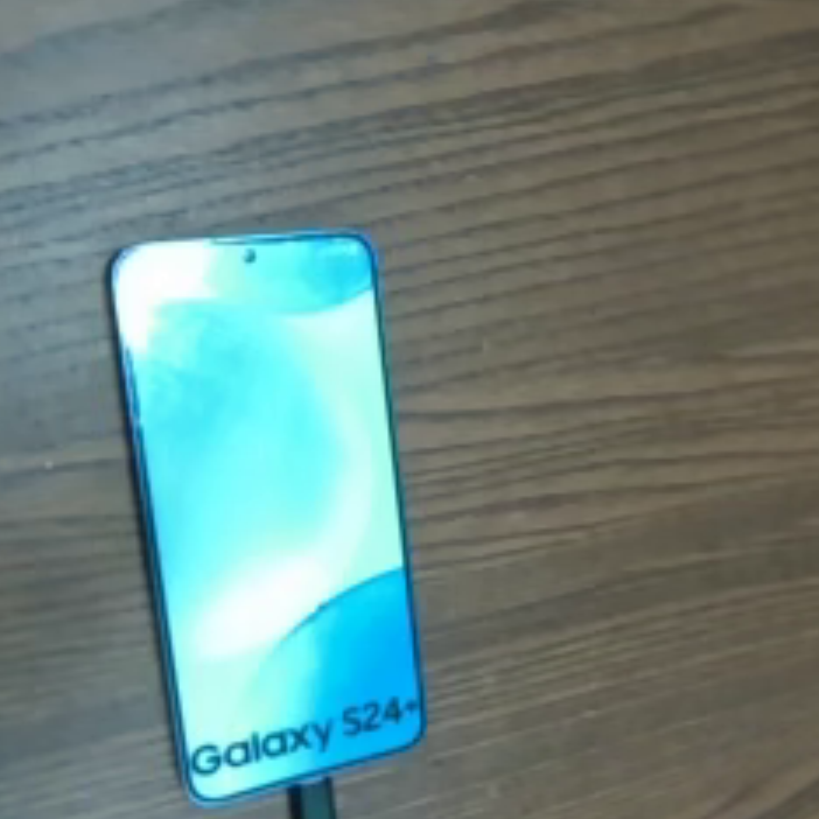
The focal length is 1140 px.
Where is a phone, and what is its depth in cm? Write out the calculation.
Position in the image: (246, 313)
Edge pixels: (238, 240), (297, 779)
Span in pixels = sqrt((297 - 238)**2 + (779 - 240)**2) = 542 px
True span ~ 15.6 cm
Depth = focal length * true span / span in pixels = 1140 * 15.6 / 542 = 32.8 cm
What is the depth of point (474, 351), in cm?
36.0
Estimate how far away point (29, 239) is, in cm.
29.7
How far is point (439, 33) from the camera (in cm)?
34.6
